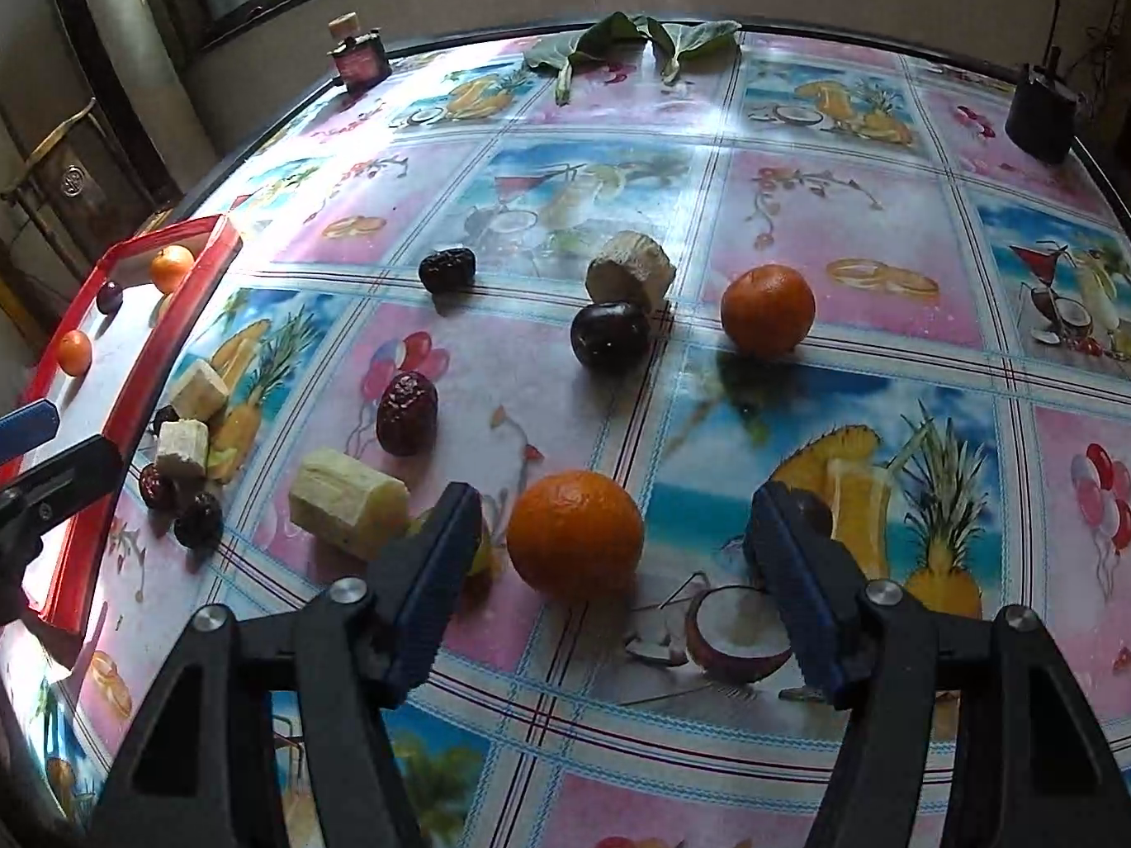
gripper aperture needed for the orange at (575,526) (inches)? Format: JSON Answer: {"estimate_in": 1.4}
